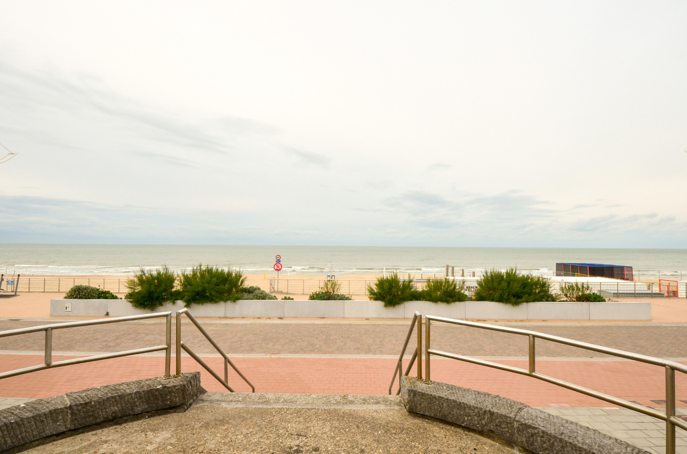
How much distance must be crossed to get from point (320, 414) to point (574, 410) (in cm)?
358

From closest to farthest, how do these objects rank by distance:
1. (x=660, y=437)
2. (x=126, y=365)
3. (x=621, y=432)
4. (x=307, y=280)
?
(x=660, y=437) → (x=621, y=432) → (x=126, y=365) → (x=307, y=280)

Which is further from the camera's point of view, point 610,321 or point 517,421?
point 610,321

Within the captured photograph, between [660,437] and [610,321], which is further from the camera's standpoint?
[610,321]

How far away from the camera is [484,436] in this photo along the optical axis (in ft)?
11.7

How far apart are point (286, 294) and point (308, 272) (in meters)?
36.6

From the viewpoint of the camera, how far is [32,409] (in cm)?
344

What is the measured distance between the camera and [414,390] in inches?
154

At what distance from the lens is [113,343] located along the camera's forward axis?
8.41m

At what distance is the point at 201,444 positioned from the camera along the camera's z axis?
3.41 metres

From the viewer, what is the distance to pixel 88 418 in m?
3.64

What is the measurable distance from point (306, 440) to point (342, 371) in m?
4.30

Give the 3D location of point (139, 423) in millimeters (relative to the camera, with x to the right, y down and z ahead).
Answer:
(-2146, 2071, 3803)

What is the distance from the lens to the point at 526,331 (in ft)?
11.3

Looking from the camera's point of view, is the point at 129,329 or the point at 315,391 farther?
the point at 129,329

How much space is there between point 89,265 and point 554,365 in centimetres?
8073

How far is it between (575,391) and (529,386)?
0.91 meters

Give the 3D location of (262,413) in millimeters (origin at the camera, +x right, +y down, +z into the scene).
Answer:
(-899, 2074, 4004)

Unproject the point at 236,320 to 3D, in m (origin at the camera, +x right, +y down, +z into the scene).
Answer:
(-3.93, 3.45, 13.29)

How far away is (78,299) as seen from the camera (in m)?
14.2

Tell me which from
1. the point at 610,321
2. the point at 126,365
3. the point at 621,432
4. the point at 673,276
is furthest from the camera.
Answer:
the point at 673,276

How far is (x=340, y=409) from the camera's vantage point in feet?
13.5

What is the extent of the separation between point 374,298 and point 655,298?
708 inches
